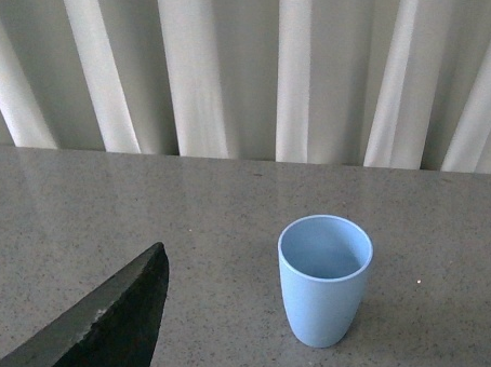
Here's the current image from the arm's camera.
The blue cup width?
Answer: 0.068 meters
